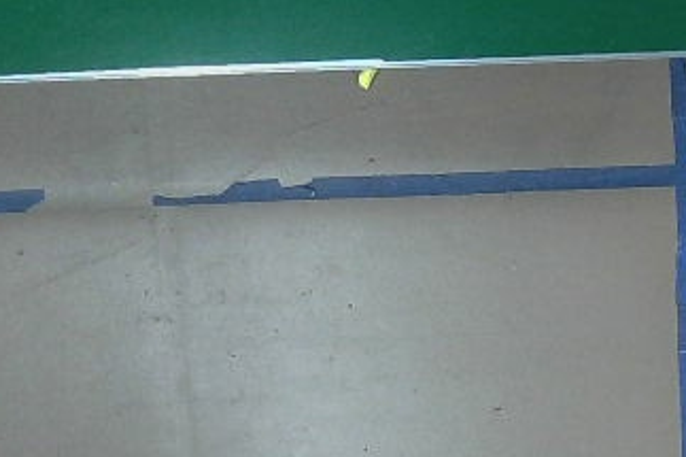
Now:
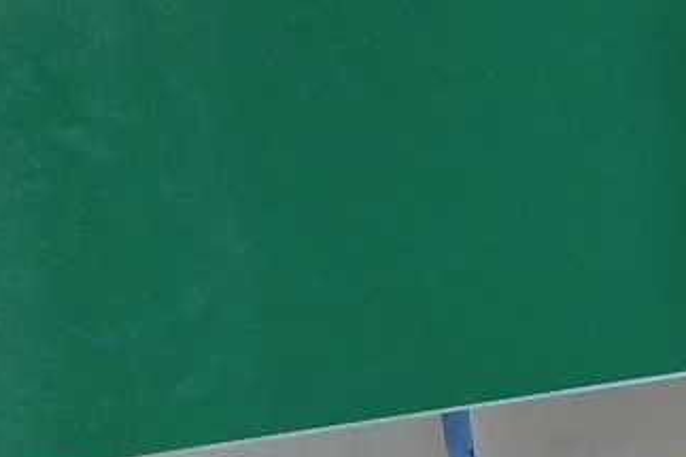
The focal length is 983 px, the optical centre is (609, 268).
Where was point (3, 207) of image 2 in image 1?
out of view
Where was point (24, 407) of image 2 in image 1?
[394, 9]
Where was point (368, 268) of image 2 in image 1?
out of view
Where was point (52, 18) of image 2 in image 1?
out of view
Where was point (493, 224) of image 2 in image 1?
out of view
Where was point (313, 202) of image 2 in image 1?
out of view
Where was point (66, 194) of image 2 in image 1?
out of view
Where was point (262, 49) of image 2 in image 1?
out of view
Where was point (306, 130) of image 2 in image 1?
out of view
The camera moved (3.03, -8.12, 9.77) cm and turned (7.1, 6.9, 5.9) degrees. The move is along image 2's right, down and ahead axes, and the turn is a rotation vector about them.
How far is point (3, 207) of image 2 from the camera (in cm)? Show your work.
Match in image 1: out of view, so can't triangulate
Depth ≈ 27.9 cm
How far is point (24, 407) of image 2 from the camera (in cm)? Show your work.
Match in image 1: (394, 9)
Lens distortion: small
Without the rotation = (394, 9) rotated by (-7.1, -6.9, -5.9) degrees = (253, 159)
Disparity in y = 159 − 407 = -248 px
Pixels from centre = 159 − 268 = -109 px
Depth = (focal length × move down − pixels from centre × move ahead) / disparity = (983 × (-8.12) − (-109) × 9.77) / (-248) = (-7981.96 − (-1064.93)) / (-248) = -6917.03 / (-248) = 27.9 cm
